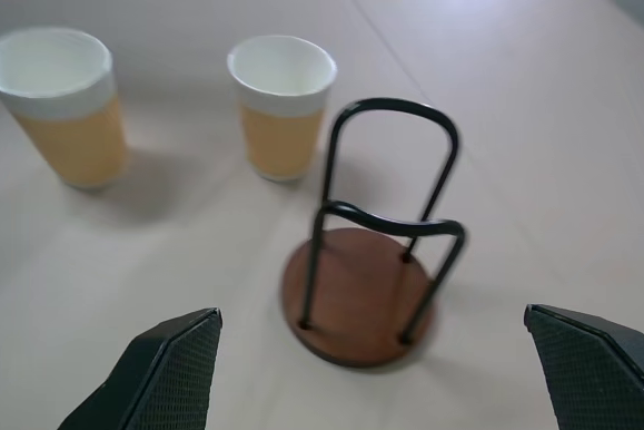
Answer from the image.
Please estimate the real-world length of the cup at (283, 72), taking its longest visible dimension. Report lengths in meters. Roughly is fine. Roughly 0.10 meters
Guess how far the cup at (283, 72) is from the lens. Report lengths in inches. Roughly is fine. Roughly 13 inches
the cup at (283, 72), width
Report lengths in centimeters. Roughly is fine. Roughly 6 centimeters
